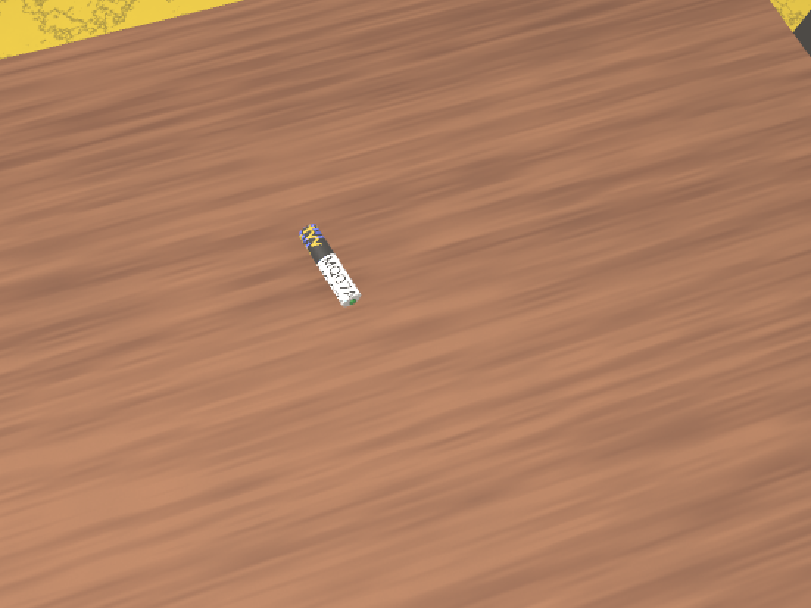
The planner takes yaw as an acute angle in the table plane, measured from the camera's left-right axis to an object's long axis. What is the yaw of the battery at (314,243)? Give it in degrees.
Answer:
58°
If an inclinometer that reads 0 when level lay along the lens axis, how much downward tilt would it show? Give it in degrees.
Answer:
69°
